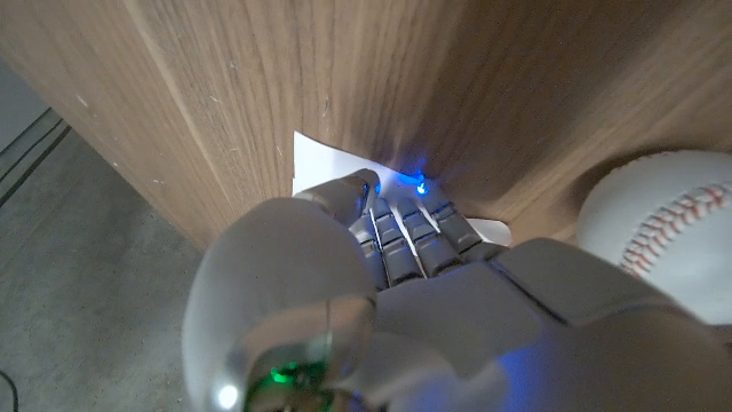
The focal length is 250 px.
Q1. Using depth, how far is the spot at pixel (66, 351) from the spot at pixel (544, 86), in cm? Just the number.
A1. 97.5

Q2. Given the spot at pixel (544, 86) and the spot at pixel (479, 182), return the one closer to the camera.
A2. spot at pixel (544, 86)

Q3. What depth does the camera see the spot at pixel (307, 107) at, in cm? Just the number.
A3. 12.5

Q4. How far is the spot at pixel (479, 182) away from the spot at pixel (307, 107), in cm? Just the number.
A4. 9.9

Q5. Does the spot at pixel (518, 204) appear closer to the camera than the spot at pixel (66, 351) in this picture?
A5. Yes.

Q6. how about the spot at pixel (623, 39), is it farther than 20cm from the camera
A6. No.

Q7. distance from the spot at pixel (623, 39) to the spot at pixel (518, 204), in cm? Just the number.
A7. 8.1

